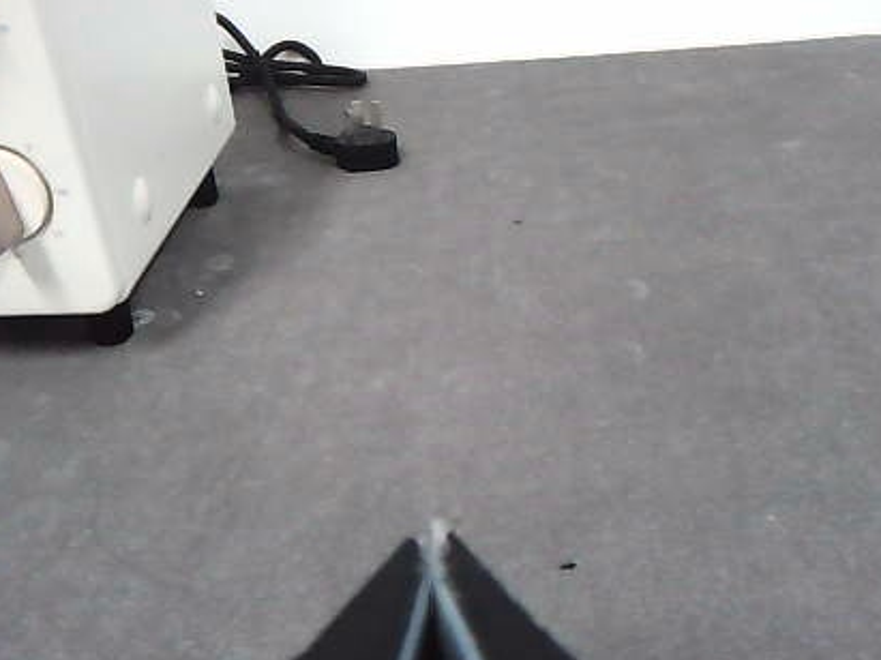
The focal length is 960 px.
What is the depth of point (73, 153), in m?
0.343
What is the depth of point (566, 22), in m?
0.705
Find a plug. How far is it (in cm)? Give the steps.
Position in the image: (367, 148)
Endpoints: (339, 136), (395, 136)
Size in pixels = 395 − 339 = 56 px
Physical size ≈ 3.3 cm
Depth = focal length × physical size / size in pixels = 960 × 3.3 / 56 = 56.6 cm
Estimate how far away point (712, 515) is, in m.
0.305
